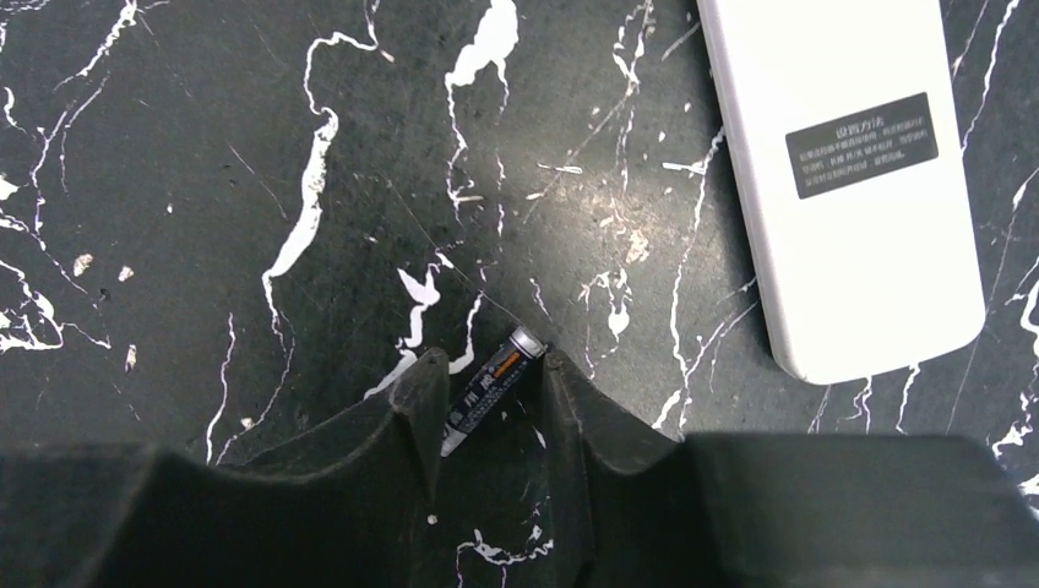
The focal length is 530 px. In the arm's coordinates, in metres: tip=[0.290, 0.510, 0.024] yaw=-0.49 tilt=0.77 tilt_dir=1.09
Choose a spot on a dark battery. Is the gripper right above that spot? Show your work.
Dark battery: at (521, 349)
Going straight down, the gripper lands at: (492, 361)
Gap right in the image ≈ 0.008 m
Gap up in the image ≈ 0.003 m
Image right, in the arm's axes = (cos(yaw), sin(yaw)) = (cos(-0.49), sin(-0.49)) = (0.882, -0.471)
Image up, in the arm's axes = (-sin(yaw), cos(yaw)) = (0.471, 0.882)
Move = gap right * image right + gap up * image up = 0.008 * (0.882, -0.471) + 0.003 * (0.471, 0.882) = (0.008, -0.001) m
Target = tip + move = (0.290, 0.510) + (0.008, -0.001) = (0.298, 0.509) m
Distance to move = sqrt(0.008^2 + (-0.001)^2) = 0.008 m
Lined up (within 0.02 m)? 0.008 < 0.02, so yes
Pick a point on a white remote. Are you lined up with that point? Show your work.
White remote: at (831, 66)
Going straight down, the gripper lands at: (492, 361)
Gap right in the image ≈ 0.084 m
Gap up in the image ≈ 0.076 m
Image right, in the arm's axes = (cos(yaw), sin(yaw)) = (cos(-0.49), sin(-0.49)) = (0.882, -0.471)
Image up, in the arm's axes = (-sin(yaw), cos(yaw)) = (0.471, 0.882)
Move = gap right * image right + gap up * image up = 0.084 * (0.882, -0.471) + 0.076 * (0.471, 0.882) = (0.110, 0.027) m
Target = tip + move = (0.290, 0.510) + (0.110, 0.027) = (0.400, 0.537) m
Distance to move = sqrt(0.110^2 + 0.027^2) = 0.113 m
Lined up (within 0.02 m)? 0.113 >= 0.02, so no
